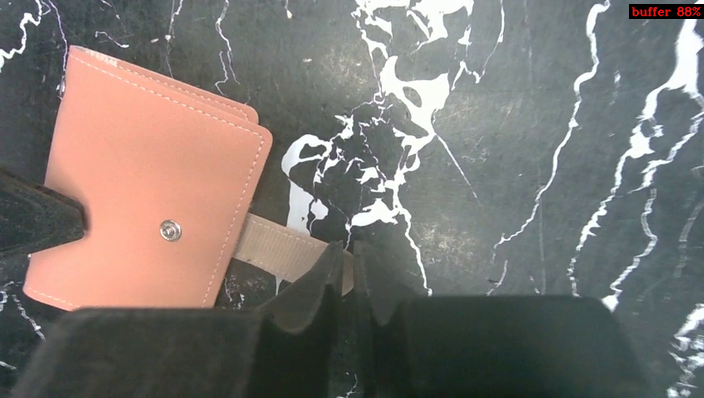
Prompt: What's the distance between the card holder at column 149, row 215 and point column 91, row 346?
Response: That's roughly 0.124 metres.

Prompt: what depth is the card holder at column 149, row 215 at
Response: 0.141 metres from the camera.

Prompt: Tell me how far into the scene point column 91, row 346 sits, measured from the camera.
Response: Point column 91, row 346 sits about 0.031 metres away.

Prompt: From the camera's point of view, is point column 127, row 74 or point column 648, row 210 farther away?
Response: Probably point column 648, row 210.

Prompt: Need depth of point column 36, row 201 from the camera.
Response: Approximately 0.125 metres.

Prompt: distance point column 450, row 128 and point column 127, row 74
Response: Straight line: 0.122 metres.

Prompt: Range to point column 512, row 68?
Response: Roughly 0.138 metres.

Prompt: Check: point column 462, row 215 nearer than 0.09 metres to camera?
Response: No.

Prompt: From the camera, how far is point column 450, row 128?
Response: The depth is 0.143 metres.

